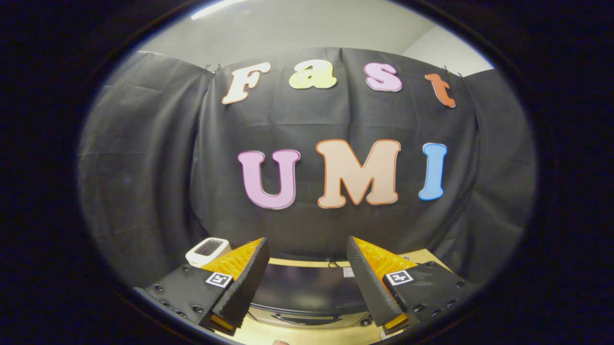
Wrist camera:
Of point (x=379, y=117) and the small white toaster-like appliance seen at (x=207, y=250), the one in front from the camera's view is the small white toaster-like appliance seen at (x=207, y=250).
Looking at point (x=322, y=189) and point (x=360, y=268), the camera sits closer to point (x=360, y=268).
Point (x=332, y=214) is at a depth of 65.9 cm.
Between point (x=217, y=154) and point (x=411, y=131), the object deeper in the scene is point (x=217, y=154).
